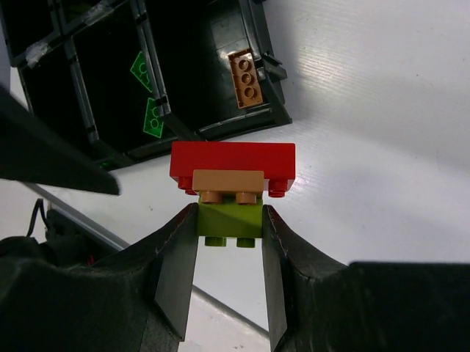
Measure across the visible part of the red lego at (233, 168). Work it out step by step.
Actual span ~ 6.2 cm
Edge pixels: (170, 167), (294, 170)
Apparent span = sqrt((294 - 170)**2 + (170 - 167)**2) = 124 px
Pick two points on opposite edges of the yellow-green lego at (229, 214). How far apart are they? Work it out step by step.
Actual span ~ 1.9 cm
Edge pixels: (229, 236), (230, 197)
Apparent span = sqrt((230 - 229)**2 + (236 - 197)**2) = 39 px
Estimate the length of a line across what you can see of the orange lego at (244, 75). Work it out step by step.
Actual span ~ 6.4 cm
Edge pixels: (239, 51), (251, 105)
Apparent span = sqrt((251 - 239)**2 + (105 - 51)**2) = 55 px
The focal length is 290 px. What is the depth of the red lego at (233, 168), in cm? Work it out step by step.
Depth = focal length * actual span / apparent span = 290 * 6.2 / 124 = 14.5 cm
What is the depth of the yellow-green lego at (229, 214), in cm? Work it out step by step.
Depth = focal length * actual span / apparent span = 290 * 1.9 / 39 = 14.1 cm
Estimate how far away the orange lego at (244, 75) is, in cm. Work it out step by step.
Depth = focal length * actual span / apparent span = 290 * 6.4 / 55 = 33.7 cm
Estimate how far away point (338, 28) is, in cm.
29.2
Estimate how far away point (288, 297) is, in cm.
6.1
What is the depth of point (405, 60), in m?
0.27
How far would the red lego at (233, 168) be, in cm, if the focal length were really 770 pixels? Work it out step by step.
Depth = focal length * actual span / apparent span = 770 * 6.2 / 124 = 38.5 cm
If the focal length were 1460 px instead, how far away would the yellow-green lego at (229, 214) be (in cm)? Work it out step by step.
Depth = focal length * actual span / apparent span = 1460 * 1.9 / 39 = 71.1 cm
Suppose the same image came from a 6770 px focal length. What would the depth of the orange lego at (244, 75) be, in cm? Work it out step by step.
Depth = focal length * actual span / apparent span = 6770 * 6.4 / 55 = 787.8 cm
